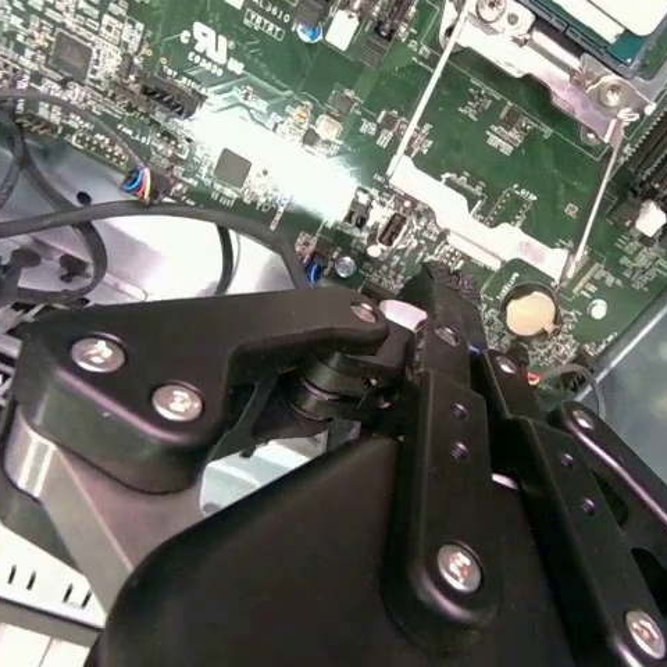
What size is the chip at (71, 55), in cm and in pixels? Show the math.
Real size ≈ 1.2 cm
Edges: (63, 72), (79, 40)
Size in pixels = √((79 − 63)² + (72 − 40)²) = 36 px
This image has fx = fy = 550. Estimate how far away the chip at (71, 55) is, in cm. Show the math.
Depth = focal length × real size ÷ size in pixels = 550 × 1.2 ÷ 36 = 18.3 cm
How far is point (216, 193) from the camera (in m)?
0.198
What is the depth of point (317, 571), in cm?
6.1
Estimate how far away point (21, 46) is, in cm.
17.3
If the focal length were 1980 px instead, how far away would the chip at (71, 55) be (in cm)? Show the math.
Depth = focal length × real size ÷ size in pixels = 1980 × 1.2 ÷ 36 = 66.0 cm
